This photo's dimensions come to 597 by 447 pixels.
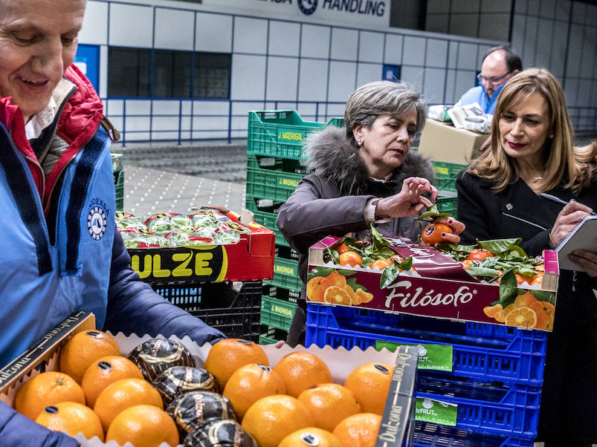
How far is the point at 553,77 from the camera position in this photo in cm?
303

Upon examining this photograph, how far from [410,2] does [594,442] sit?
2698cm

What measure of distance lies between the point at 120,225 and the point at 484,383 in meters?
1.68

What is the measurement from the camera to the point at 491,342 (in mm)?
2196

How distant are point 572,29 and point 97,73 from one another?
1987cm

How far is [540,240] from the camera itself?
2.76 meters

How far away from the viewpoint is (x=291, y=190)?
4.53m

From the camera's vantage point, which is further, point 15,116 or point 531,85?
point 531,85

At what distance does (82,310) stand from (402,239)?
4.47ft

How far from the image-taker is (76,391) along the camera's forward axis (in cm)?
124

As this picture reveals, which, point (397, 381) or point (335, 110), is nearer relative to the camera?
point (397, 381)

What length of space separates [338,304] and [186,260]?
0.93 meters

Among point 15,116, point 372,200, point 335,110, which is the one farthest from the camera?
point 335,110

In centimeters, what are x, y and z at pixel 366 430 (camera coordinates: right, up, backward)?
(10, -30, -116)

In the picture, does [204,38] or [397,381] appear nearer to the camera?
[397,381]

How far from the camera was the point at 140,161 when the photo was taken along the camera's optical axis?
15.2m

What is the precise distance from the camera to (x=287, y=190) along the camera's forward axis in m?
4.57

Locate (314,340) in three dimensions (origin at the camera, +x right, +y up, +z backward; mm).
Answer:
(46, -338, -2275)

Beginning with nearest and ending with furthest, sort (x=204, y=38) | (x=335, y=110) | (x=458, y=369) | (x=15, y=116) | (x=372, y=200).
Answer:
(x=15, y=116) → (x=458, y=369) → (x=372, y=200) → (x=204, y=38) → (x=335, y=110)

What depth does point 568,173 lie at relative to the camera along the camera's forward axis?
2.92m

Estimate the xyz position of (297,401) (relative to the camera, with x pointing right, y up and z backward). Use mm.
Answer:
(-3, -280, -1233)

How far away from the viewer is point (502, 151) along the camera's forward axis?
2965 millimetres

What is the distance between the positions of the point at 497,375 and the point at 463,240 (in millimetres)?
821
